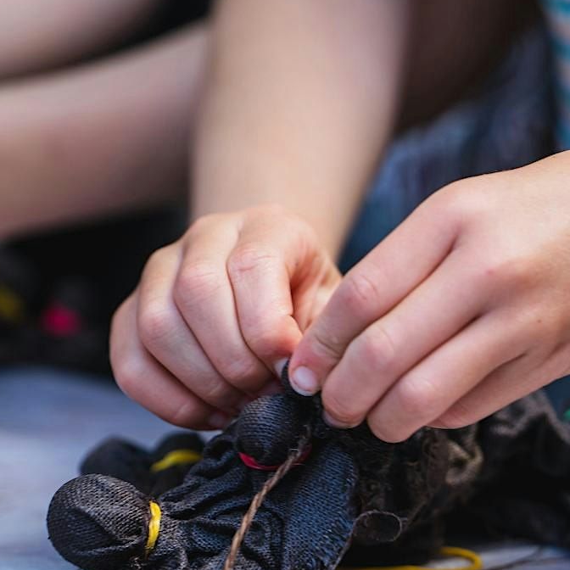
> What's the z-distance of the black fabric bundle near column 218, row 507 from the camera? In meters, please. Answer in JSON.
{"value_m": 0.709}
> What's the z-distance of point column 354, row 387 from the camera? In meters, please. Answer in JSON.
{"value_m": 0.655}
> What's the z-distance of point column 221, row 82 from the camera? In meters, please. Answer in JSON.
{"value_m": 0.945}
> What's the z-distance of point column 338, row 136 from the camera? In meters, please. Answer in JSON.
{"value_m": 0.918}
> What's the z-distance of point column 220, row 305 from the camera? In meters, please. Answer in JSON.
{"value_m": 0.699}
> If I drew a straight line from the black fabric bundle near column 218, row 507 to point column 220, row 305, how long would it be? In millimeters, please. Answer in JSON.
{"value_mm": 74}
